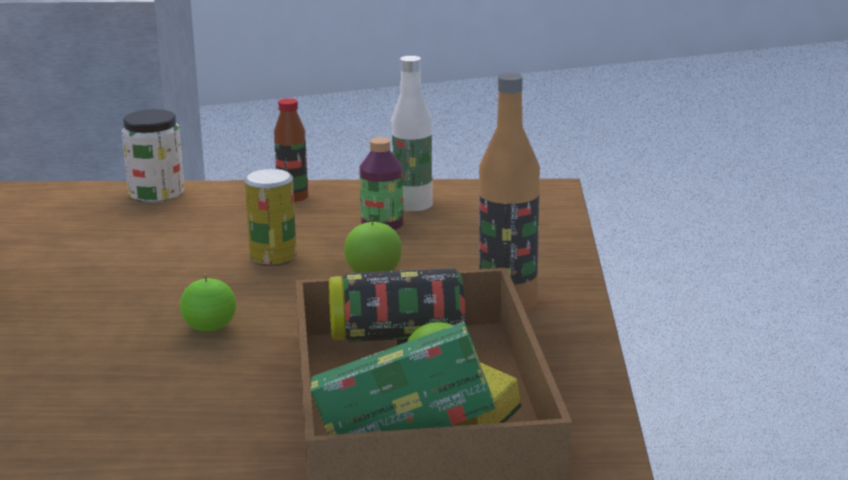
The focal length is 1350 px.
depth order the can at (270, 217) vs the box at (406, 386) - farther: the can
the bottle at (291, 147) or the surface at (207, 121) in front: the bottle at (291, 147)
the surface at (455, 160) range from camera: 436 centimetres
